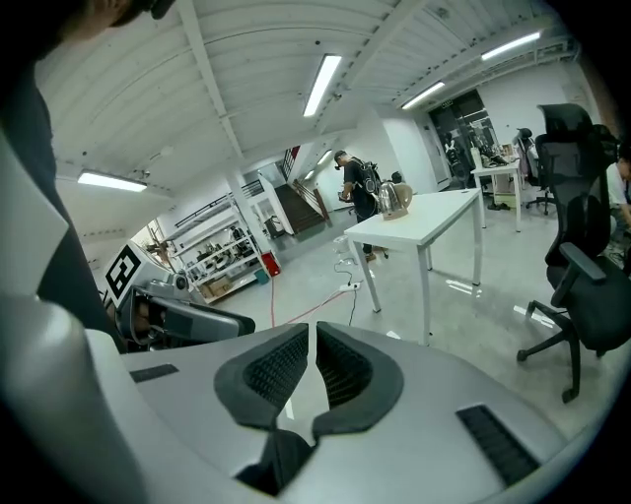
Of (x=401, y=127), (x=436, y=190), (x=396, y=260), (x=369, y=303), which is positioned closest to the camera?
(x=369, y=303)

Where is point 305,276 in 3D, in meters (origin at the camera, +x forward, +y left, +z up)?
(2.518, 0.151, -0.455)

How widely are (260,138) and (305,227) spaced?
3.588m

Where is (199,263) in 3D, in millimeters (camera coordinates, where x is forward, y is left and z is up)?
(2848, 2548, -308)

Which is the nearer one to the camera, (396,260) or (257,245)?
(396,260)

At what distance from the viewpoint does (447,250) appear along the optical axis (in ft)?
4.668

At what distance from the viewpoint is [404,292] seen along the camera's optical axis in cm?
123.9

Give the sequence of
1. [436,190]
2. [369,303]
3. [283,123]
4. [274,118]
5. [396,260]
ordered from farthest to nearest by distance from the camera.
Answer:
[436,190] > [283,123] > [274,118] > [396,260] > [369,303]

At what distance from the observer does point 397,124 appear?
9.641 ft

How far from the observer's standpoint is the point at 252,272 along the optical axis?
3.267 m

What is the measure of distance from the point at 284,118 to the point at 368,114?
2.251 meters

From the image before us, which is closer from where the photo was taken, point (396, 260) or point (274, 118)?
point (396, 260)

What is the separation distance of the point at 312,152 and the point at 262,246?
3614mm

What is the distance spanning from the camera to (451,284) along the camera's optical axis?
39.84 inches

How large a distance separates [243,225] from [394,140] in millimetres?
4138

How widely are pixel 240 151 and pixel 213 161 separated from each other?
74.6cm

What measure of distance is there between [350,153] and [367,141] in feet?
2.811

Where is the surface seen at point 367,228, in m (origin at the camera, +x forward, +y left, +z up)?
(0.857, -0.318, 0.124)

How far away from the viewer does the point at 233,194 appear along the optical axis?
3092 mm

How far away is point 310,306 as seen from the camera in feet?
5.518

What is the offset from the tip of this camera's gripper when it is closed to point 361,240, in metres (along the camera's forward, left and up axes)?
(0.770, -0.293, 0.107)

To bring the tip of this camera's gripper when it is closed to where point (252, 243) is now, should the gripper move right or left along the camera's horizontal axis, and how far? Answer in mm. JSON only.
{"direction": "left", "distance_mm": 1242}

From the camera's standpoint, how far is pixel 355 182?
1.807m

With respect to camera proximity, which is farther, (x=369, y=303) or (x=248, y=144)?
(x=248, y=144)

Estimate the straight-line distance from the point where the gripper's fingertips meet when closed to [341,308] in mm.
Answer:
1466

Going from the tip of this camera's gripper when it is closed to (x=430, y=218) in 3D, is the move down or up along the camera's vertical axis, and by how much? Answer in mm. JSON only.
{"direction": "up", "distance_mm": 203}

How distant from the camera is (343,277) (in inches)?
77.56
